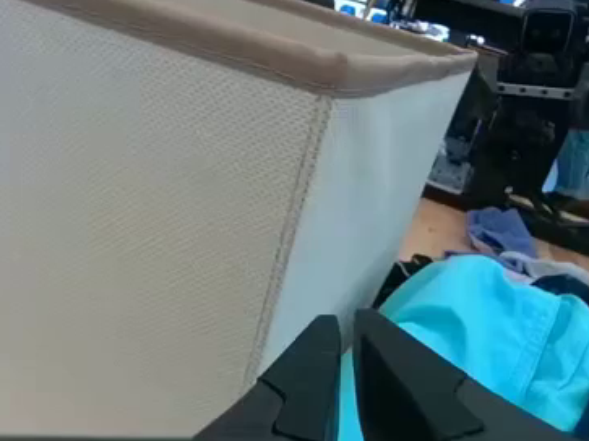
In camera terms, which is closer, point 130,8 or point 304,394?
point 304,394

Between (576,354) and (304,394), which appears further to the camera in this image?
(576,354)

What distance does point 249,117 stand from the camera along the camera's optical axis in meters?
0.14

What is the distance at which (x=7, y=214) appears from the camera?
0.569 feet

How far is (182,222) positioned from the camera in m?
0.15

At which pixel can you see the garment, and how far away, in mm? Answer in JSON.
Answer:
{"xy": [507, 333], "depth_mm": 259}

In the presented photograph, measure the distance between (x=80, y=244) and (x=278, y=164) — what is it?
0.239 ft

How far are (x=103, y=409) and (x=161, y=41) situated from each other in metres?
0.13

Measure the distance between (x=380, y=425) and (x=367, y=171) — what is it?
117 mm

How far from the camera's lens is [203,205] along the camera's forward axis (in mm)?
147

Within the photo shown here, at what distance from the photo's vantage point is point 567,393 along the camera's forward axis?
229 mm

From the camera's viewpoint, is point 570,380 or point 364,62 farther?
point 570,380

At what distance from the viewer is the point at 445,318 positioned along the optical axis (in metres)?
0.24

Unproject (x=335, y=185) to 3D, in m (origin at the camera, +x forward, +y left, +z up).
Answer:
(0.155, -0.012, 0.010)

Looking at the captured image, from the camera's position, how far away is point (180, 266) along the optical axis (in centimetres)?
15.5

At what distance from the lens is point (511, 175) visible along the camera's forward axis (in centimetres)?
70.4

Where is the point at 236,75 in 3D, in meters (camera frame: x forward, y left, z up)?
(0.134, 0.015, 0.036)

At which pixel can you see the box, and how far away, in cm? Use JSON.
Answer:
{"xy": [70, 195], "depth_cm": 16.1}

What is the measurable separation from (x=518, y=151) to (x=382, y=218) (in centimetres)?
50.5
